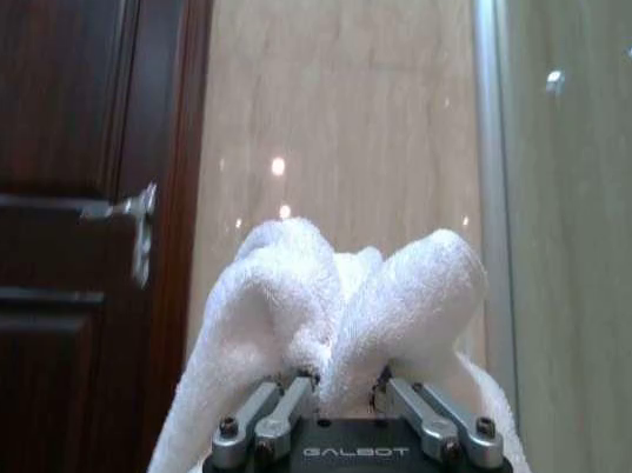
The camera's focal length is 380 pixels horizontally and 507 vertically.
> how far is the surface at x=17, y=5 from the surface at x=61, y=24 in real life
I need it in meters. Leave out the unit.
0.102
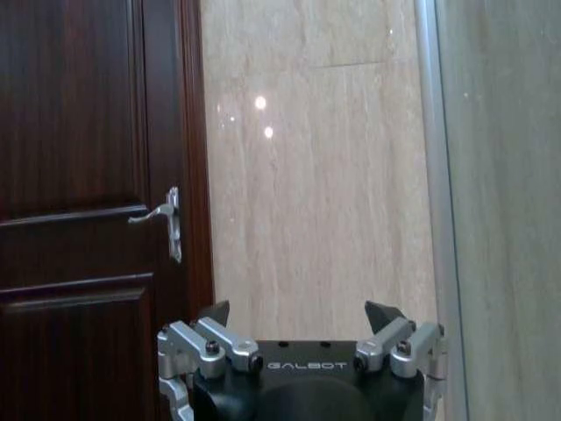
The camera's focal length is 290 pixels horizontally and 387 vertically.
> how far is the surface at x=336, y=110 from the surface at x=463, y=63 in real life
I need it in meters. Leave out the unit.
0.296
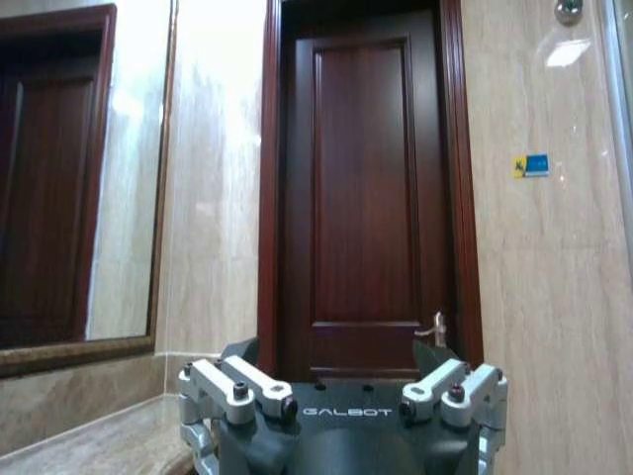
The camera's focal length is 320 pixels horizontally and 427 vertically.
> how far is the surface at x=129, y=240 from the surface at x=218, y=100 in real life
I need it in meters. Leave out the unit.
0.606
